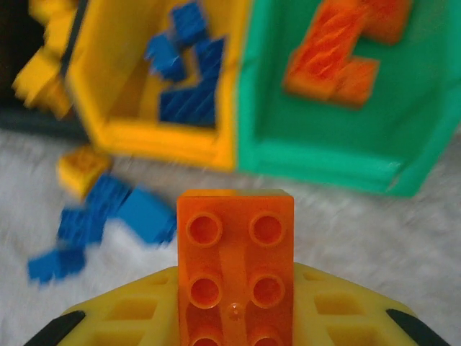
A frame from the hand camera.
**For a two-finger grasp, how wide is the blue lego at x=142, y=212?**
3.1 centimeters

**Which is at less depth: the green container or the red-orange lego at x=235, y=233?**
the red-orange lego

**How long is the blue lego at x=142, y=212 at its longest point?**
4.8 centimeters

